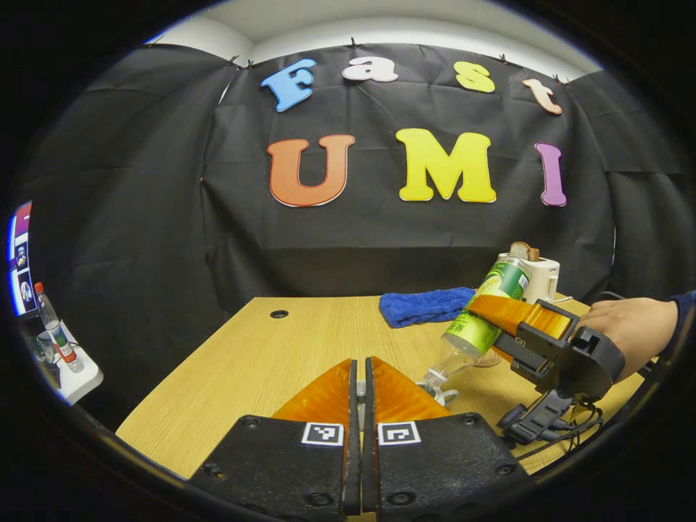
Q1. Looking at this photo, what's the depth of the folded blue towel at (428, 306)?
A1. 22.5 in

Q2. Straight-line distance, the pale wooden table at (301, 341) to the folded blue towel at (428, 306)?
A2. 13.3 in

Q3. I'm trying to figure out how much farther back the surface at (452, 117) is than the surface at (272, 425). Any idea?
A3. 21.0 in

